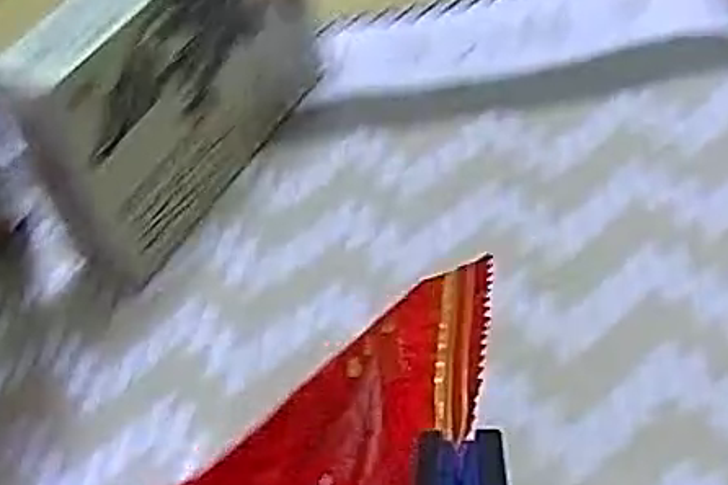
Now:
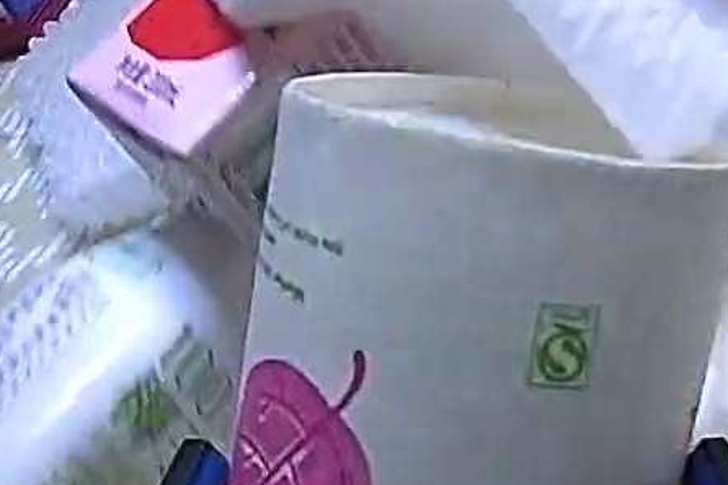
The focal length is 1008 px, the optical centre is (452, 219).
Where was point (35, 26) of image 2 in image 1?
out of view
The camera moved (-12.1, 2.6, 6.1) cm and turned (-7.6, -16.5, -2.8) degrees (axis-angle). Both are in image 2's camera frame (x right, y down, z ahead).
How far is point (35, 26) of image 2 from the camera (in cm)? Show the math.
In image 1: out of view, so can't triangulate
Depth ≈ 40.5 cm
